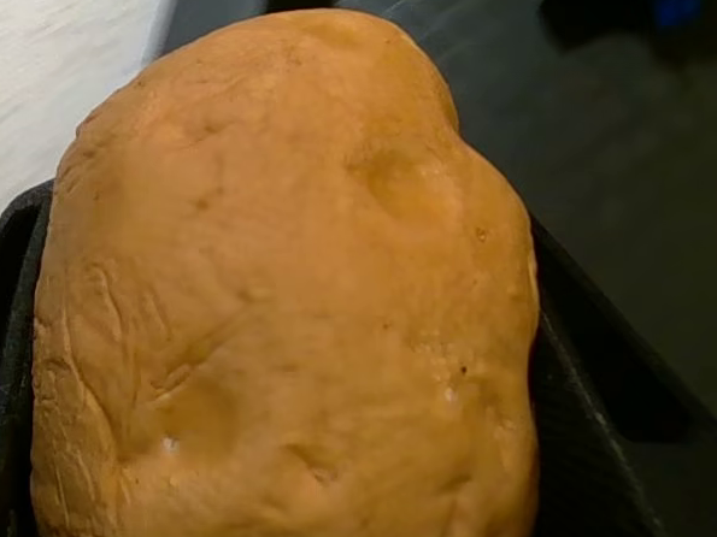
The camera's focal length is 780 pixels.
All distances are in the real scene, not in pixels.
* **distance from pixel column 662, row 30 to pixel column 186, row 15:** 12.2 cm
* **lens-to-pixel column 50, row 129 distance:** 21.1 cm
* **pixel column 662, row 30 camera depth:** 21.5 cm
* **distance from camera to pixel column 621, row 282:** 19.0 cm
* **pixel column 186, row 15 depth estimate:** 19.2 cm
